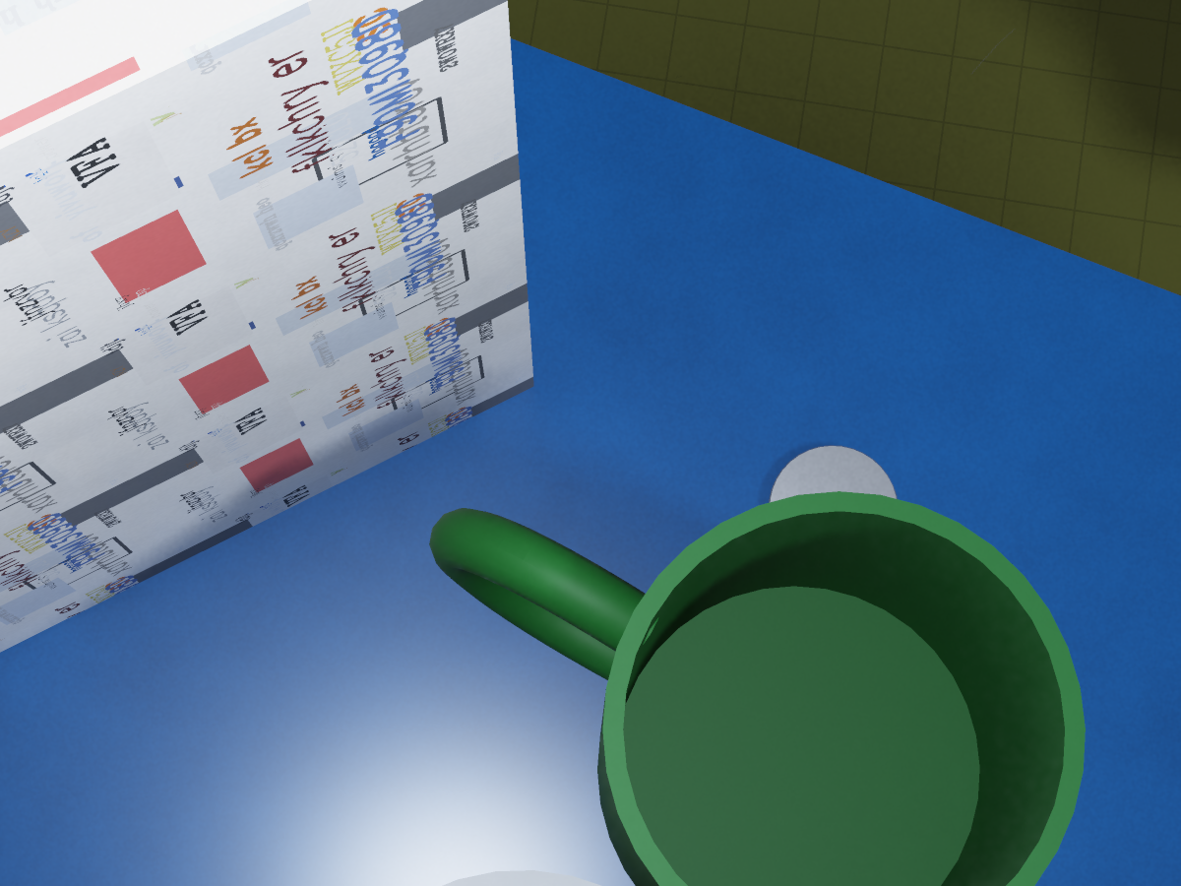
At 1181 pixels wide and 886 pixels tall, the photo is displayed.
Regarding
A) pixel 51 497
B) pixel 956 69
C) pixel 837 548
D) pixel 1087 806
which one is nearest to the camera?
pixel 51 497

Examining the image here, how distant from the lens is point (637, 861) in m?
0.395

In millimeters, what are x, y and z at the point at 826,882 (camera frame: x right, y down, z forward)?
(41, 77, 459)

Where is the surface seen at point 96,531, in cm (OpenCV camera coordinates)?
(-7.9, 1.4, 41.9)

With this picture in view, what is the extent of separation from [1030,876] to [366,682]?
0.457 ft

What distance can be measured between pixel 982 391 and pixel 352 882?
145 mm

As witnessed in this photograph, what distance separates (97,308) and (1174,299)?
0.238m

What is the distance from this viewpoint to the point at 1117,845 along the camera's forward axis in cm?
46.5

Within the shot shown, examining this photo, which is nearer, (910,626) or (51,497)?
(51,497)

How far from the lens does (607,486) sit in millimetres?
477

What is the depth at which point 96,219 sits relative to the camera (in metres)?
0.286

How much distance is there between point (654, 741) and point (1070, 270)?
117 millimetres

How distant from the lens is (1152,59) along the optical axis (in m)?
1.036

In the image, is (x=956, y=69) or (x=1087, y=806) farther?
(x=956, y=69)

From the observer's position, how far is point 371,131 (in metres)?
0.303

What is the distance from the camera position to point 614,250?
1.591 feet

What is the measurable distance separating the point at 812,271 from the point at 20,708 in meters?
0.165

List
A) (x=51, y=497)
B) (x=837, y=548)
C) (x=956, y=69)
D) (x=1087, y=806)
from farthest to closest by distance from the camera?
1. (x=956, y=69)
2. (x=1087, y=806)
3. (x=837, y=548)
4. (x=51, y=497)

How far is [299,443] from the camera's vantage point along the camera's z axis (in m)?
0.431

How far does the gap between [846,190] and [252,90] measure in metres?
0.231

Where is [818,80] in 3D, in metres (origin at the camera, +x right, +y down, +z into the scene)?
(0.090, -0.143, 1.033)

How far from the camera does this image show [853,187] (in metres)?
0.488
